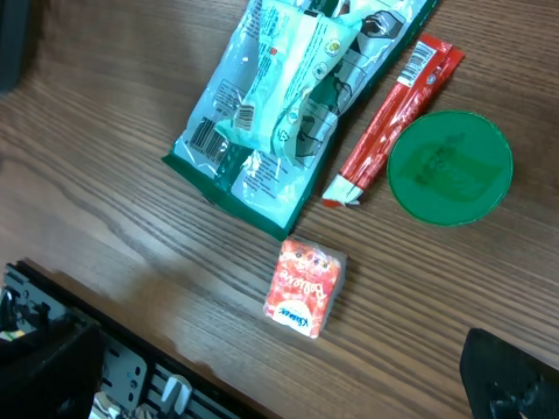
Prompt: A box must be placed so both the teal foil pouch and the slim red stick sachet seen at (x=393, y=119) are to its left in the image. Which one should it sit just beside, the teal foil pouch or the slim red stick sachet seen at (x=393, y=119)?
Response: the slim red stick sachet

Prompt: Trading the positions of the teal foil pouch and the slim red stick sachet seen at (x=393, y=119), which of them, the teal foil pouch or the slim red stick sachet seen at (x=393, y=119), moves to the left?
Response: the slim red stick sachet

